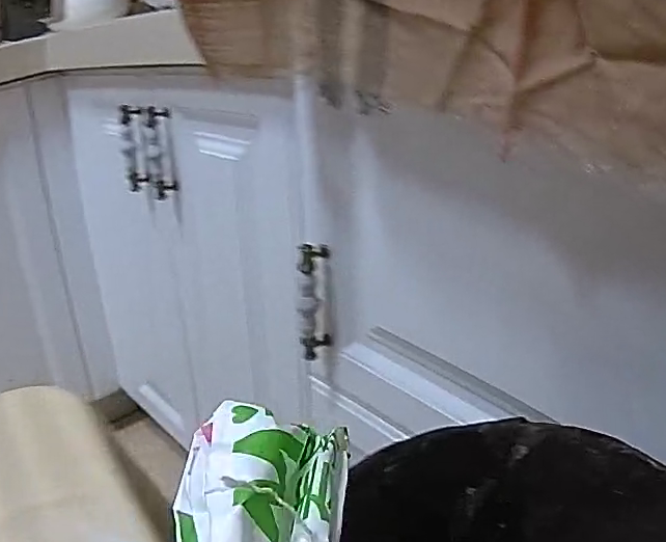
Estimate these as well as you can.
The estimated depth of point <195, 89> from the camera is 66.7 cm.
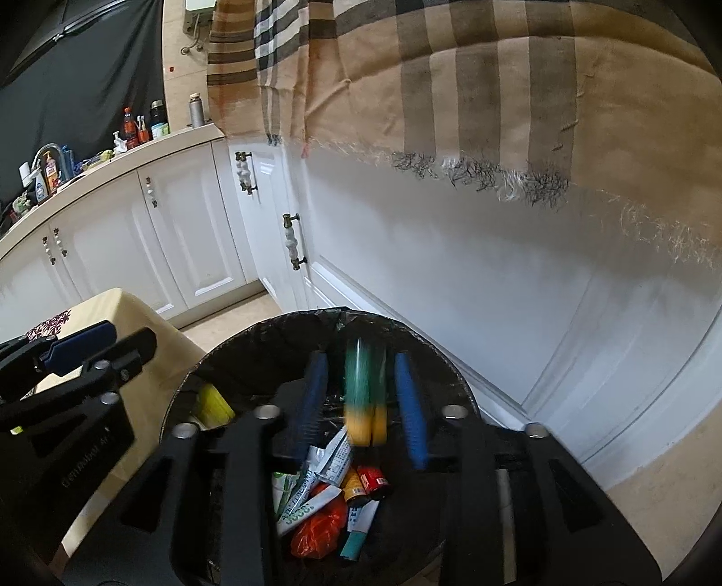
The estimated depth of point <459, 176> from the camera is 13.8 cm.
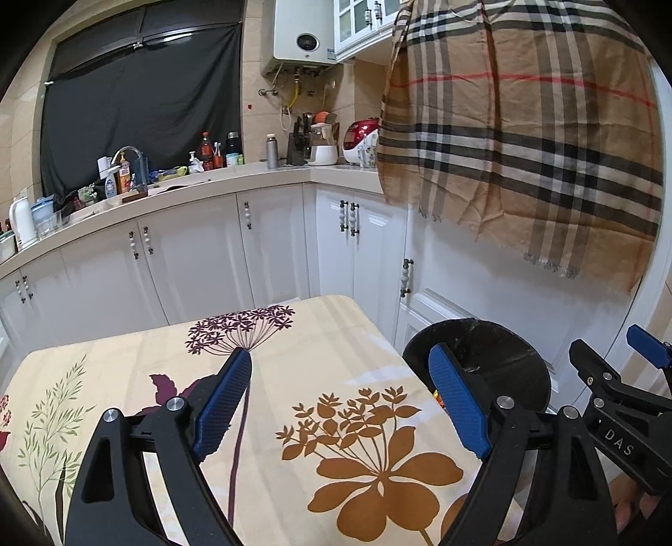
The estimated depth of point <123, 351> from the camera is 28.4 cm.
